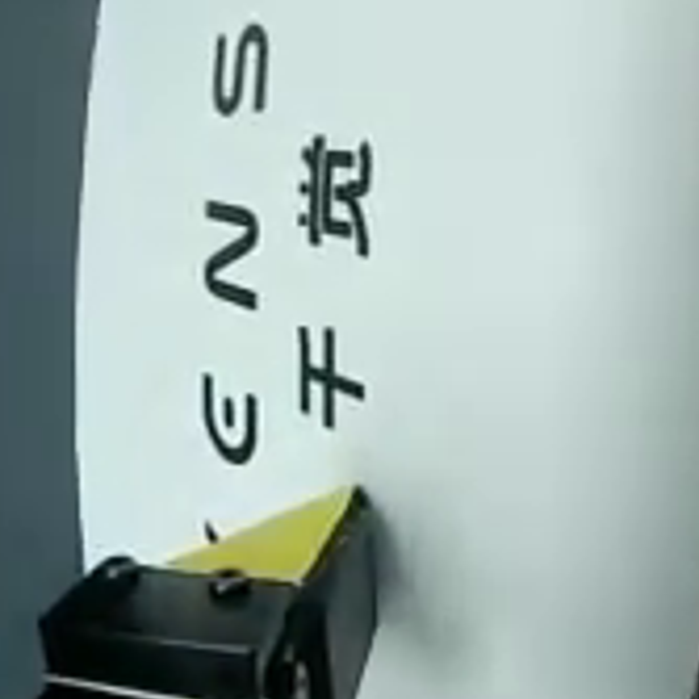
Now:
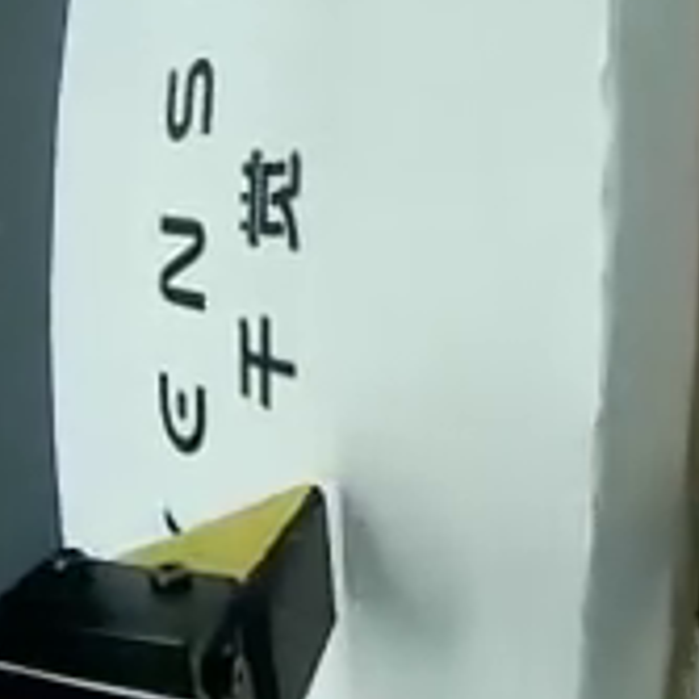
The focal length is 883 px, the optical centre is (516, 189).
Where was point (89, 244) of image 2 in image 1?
[124, 226]
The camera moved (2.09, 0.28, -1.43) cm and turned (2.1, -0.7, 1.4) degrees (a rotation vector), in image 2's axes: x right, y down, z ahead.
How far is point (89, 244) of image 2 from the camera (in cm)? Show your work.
Match in image 1: (124, 226)
Lens distortion: too large to triangulate
Depth by eye ≈ 16.6 cm
